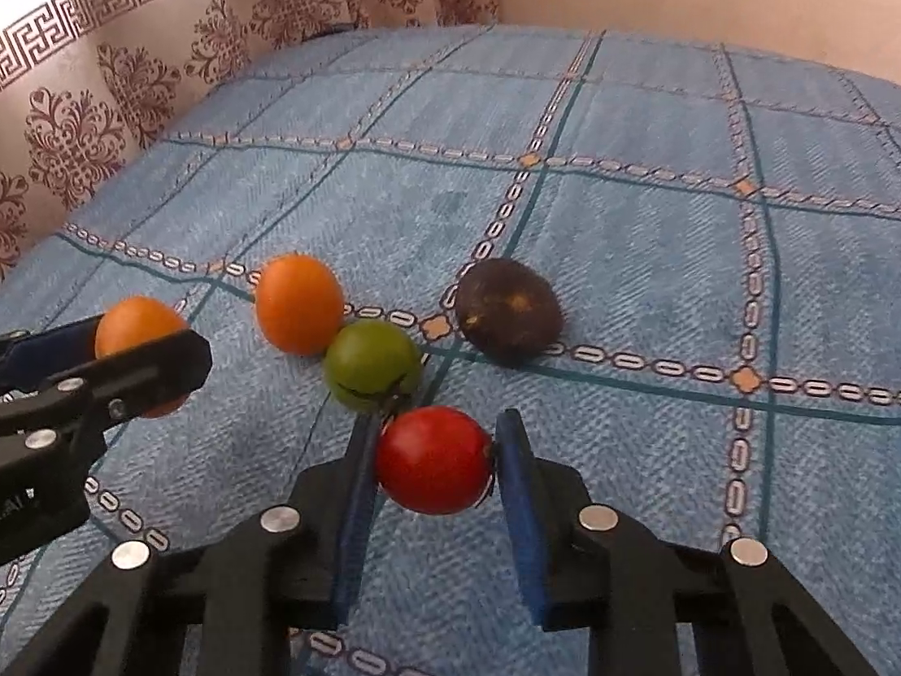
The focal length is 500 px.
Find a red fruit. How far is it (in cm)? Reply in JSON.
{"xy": [434, 468], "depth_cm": 10.6}
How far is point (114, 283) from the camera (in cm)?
26.5
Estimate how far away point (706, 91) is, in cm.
31.4
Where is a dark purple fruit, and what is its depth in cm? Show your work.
Position in the image: (510, 313)
Opposite edges: (467, 270), (547, 350)
Size in the image = √((547 - 467)² + (350 - 270)²) = 113 px
Real size ≈ 4.2 cm
Depth = focal length · real size / size in the image = 500 · 4.2 / 113 = 18.6 cm
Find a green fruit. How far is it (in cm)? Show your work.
Position in the image: (373, 366)
Opposite edges: (331, 340), (412, 394)
Size in the image = √((412 - 331)² + (394 - 340)²) = 97 px
Real size ≈ 3.4 cm
Depth = focal length · real size / size in the image = 500 · 3.4 / 97 = 17.5 cm
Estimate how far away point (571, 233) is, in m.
0.23
